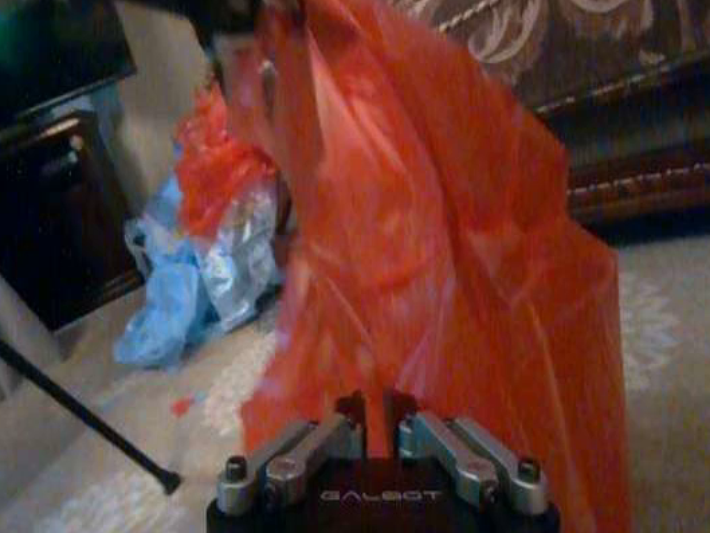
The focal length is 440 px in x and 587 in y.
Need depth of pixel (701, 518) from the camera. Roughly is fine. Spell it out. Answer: forty-seven centimetres
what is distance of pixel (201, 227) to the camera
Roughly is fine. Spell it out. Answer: one hundred twenty-nine centimetres
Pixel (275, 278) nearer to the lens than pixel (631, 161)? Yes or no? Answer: no
